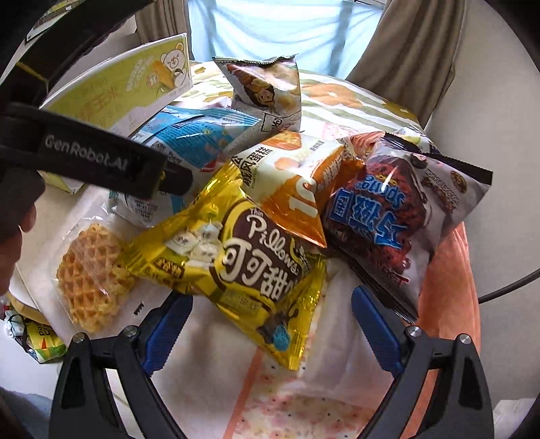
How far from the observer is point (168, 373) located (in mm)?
102

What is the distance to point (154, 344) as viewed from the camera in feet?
0.206

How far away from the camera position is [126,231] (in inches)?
5.96

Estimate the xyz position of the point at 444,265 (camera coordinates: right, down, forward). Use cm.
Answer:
(13.3, 2.6, 11.4)

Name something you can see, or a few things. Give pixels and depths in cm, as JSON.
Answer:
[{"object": "yellow bag", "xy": [236, 260], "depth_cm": 8.3}]

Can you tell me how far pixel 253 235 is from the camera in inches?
3.52

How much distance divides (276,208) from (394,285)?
0.270 feet

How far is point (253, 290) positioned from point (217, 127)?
107 millimetres

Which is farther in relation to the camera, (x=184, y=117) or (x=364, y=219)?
(x=184, y=117)

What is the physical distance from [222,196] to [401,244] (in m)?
0.100

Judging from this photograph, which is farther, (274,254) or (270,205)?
(270,205)

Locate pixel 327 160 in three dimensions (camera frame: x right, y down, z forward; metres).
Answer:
(0.041, -0.050, 0.136)

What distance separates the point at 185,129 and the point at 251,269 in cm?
10.5

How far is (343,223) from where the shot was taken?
0.120 metres

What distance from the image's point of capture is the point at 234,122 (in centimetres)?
13.1

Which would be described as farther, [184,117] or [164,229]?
[184,117]

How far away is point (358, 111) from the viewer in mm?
668

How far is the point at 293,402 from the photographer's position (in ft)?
0.324
